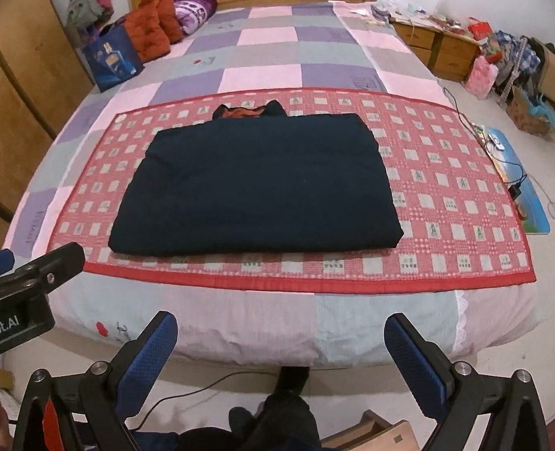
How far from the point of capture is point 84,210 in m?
0.624

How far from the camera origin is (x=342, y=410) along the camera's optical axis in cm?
74.5

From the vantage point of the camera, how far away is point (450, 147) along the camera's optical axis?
642 mm

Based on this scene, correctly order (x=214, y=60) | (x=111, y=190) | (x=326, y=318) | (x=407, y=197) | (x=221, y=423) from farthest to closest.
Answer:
(x=214, y=60), (x=221, y=423), (x=111, y=190), (x=407, y=197), (x=326, y=318)

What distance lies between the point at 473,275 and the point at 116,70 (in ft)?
5.820

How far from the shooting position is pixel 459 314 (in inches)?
16.20

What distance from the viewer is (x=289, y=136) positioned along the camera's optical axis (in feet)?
1.965

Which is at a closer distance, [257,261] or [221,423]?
[257,261]

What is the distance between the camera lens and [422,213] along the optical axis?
52.9cm

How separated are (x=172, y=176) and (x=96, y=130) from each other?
682mm

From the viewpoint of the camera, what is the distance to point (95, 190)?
657 mm

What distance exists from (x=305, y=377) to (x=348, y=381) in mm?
173

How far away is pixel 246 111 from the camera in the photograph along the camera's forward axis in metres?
0.710

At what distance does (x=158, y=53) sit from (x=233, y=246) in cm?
140.8

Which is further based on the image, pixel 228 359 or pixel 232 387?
pixel 232 387

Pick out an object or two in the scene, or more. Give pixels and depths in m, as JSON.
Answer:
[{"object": "bed", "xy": [249, 325], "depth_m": 0.440}]

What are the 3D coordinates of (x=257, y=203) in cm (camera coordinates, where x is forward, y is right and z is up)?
(52.6, -4.1, 4.7)

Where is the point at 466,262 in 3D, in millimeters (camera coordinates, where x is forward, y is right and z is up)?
(462, 438, -79)
